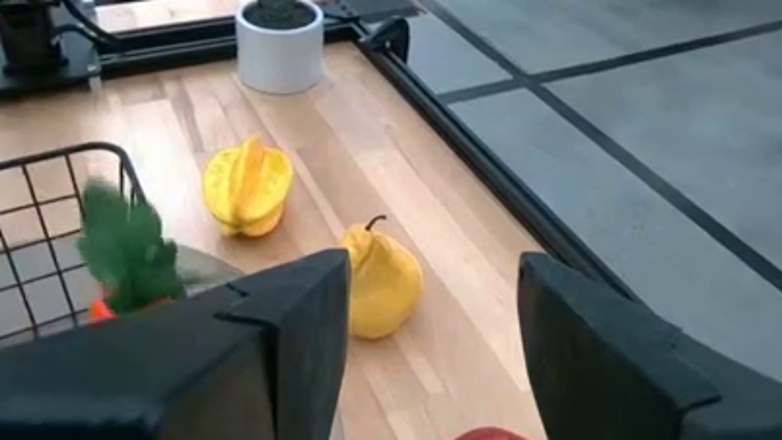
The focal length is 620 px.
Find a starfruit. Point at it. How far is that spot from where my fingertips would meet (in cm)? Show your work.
Where the fingertips would meet: at (427, 284), depth ≈ 10.9 cm
Starfruit: at (248, 187), depth ≈ 49.7 cm
Forward = object depth - fingertip depth = 49.7 - 10.9 = 38.8 cm
Right of the fingertips ≈ -10.6 cm
Down from the fingertips ≈ -1.0 cm
Total distance = √(forward² + right² + down²) = √(38.8² + (-10.6)² + (-1.0)²) = 40.2 cm
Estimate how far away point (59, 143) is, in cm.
59.9
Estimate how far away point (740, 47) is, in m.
3.015
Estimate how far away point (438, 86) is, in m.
2.493
